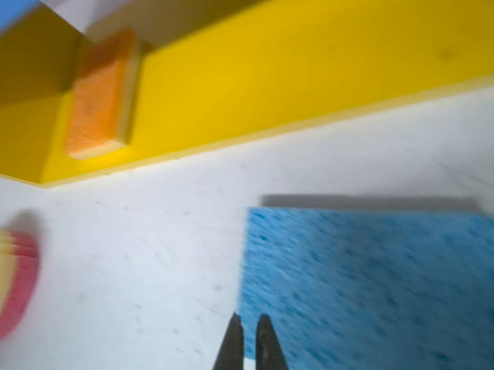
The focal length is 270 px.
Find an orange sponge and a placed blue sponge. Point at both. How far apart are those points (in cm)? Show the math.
Orange sponge: at (102, 88), depth ~ 25.0 cm
Placed blue sponge: at (380, 293), depth ~ 12.6 cm
Difference in the image plane ~ 23.2 cm
Depth difference = 25.0 - 12.6 = 12.4 cm
Total distance = sqrt(difference in the image plane**2 + depth difference**2) = sqrt(23.2**2 + 12.4**2) = 26.3 cm
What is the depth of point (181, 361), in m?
0.17
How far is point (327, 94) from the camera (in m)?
0.17
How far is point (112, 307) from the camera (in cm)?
21.3
